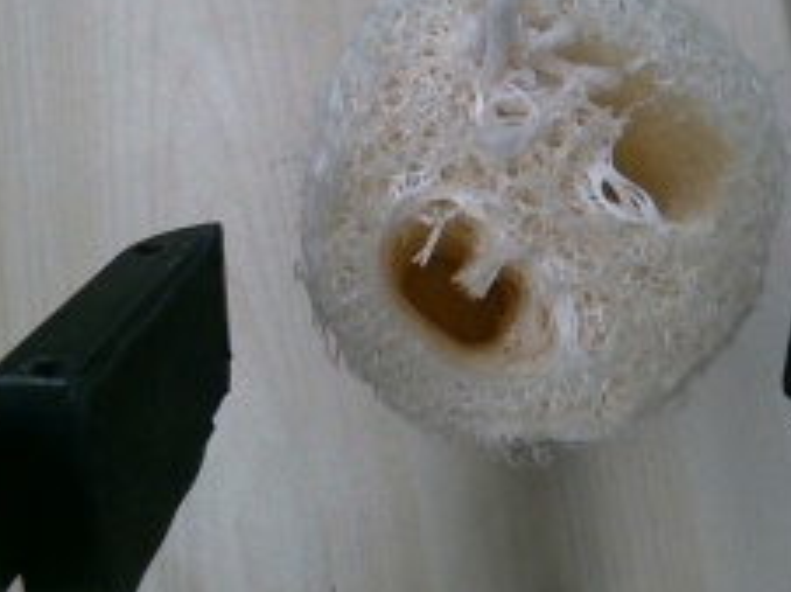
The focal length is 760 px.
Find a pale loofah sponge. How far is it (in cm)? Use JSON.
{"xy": [544, 180], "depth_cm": 9.1}
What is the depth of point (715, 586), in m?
0.160
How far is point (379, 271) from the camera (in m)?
0.092
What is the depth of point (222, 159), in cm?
17.8
